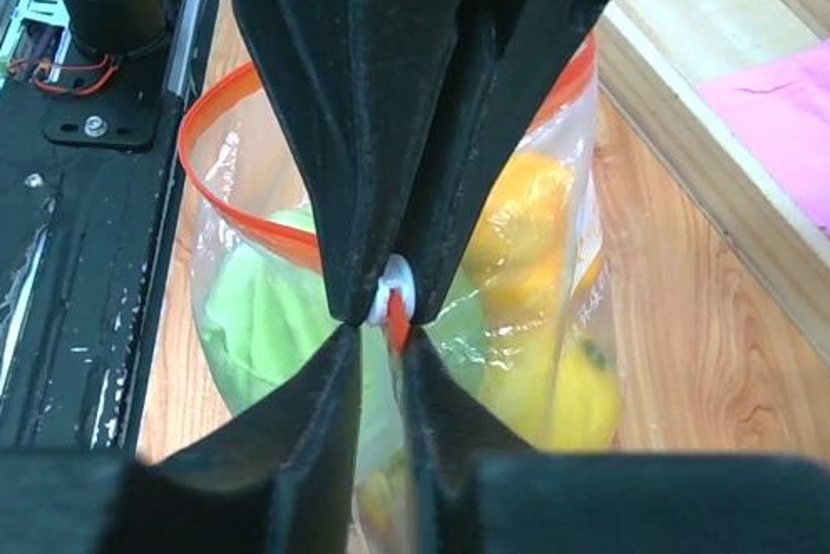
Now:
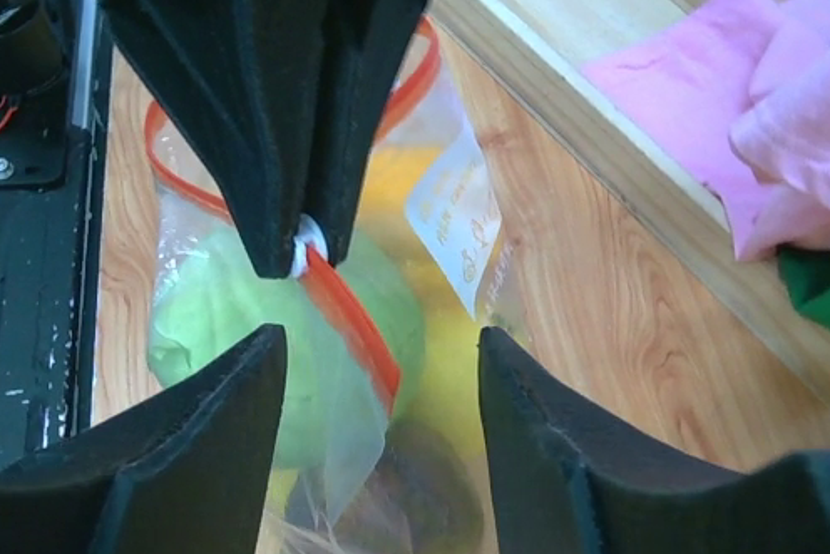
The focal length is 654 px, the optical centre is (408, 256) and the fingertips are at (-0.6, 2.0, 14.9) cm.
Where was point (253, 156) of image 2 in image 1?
[350, 170]
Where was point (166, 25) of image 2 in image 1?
[287, 1]
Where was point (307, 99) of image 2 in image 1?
[422, 106]
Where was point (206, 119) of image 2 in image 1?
[313, 121]
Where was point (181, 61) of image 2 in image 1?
[295, 44]
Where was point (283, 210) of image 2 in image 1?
[370, 240]
